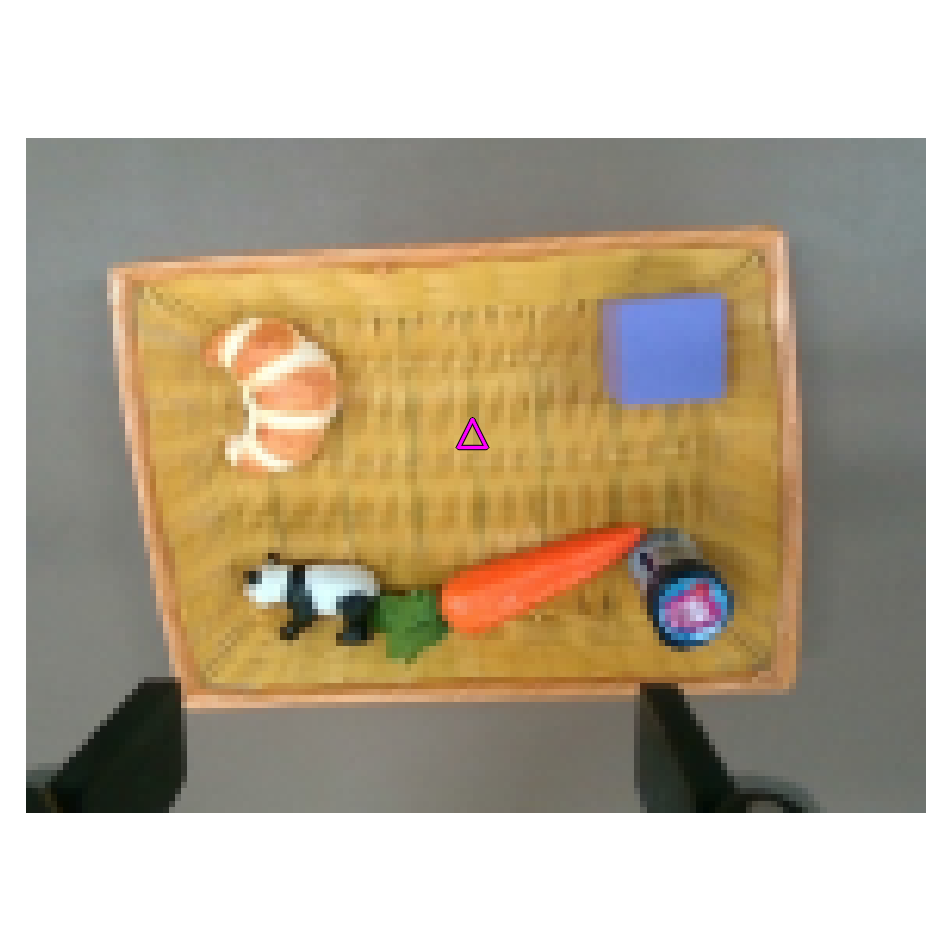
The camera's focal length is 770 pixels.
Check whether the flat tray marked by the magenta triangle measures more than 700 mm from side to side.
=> no
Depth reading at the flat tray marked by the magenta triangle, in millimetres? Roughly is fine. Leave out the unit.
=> 519
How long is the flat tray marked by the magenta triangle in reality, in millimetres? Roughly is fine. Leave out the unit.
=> 398
